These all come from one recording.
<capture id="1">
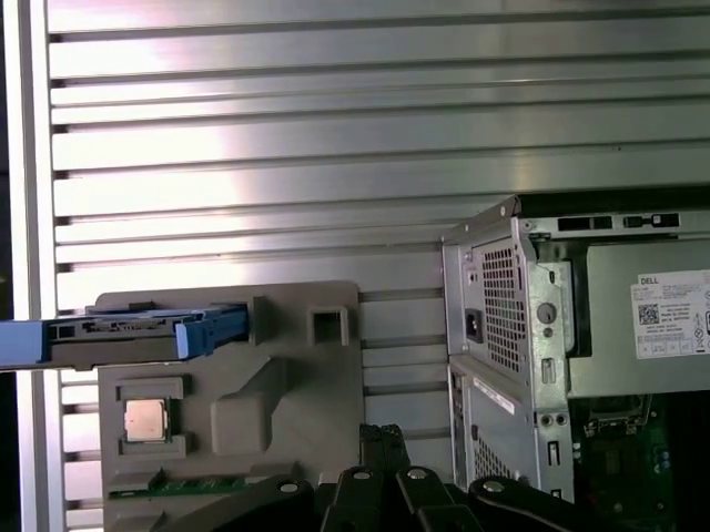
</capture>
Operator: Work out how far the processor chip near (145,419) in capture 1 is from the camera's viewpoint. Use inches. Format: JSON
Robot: {"result_in": 13.6}
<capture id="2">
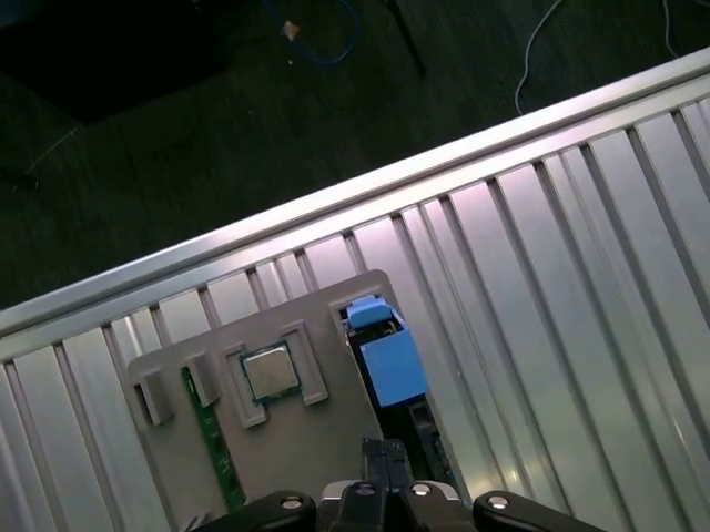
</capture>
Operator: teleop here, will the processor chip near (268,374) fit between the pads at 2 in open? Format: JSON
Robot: {"result": true}
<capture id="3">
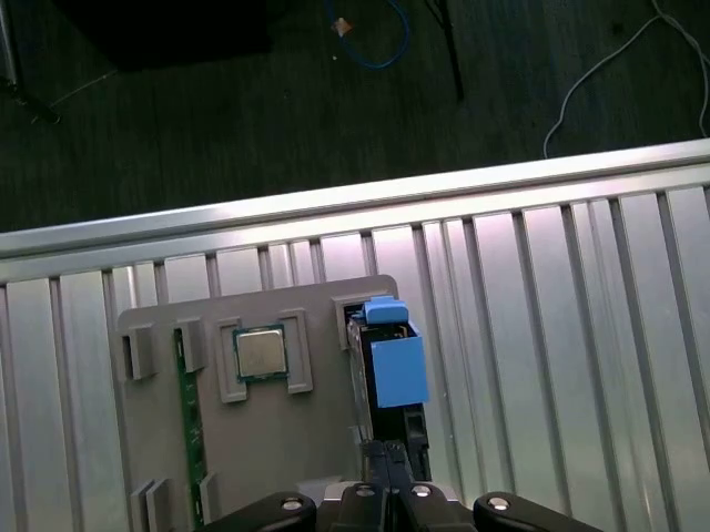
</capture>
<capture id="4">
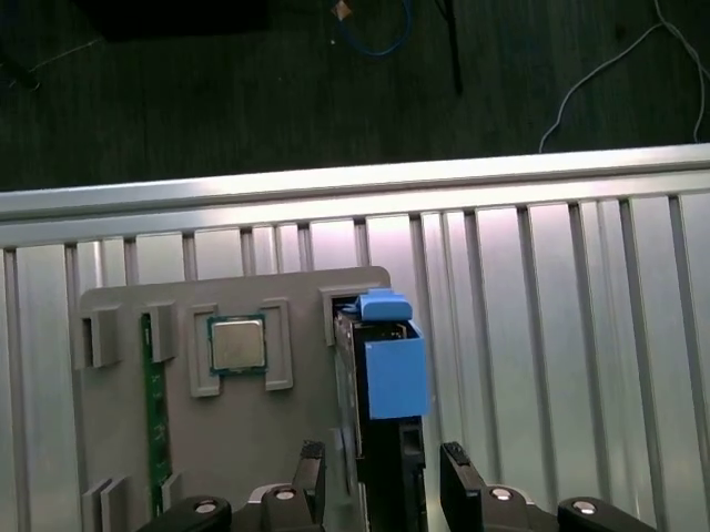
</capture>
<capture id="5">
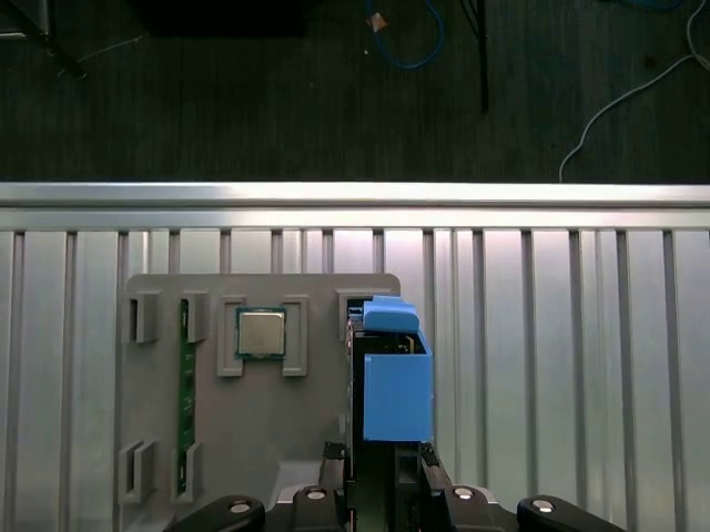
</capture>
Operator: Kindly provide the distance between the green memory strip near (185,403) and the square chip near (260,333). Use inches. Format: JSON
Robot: {"result_in": 2.8}
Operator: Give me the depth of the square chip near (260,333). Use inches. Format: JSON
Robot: {"result_in": 12.4}
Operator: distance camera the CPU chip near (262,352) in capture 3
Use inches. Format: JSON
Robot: {"result_in": 12.1}
